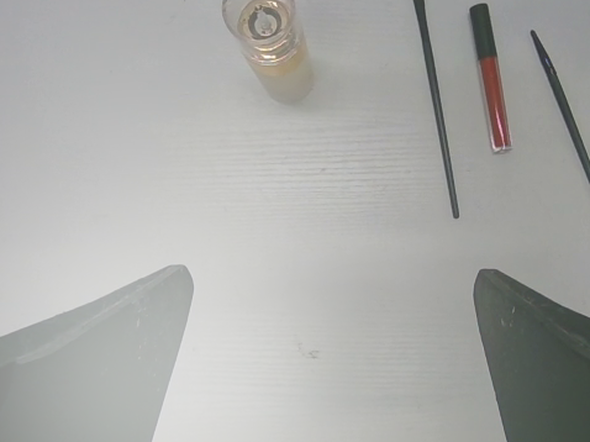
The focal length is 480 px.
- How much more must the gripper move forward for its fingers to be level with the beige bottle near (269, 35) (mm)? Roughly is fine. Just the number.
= 140
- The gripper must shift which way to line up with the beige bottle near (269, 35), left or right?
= left
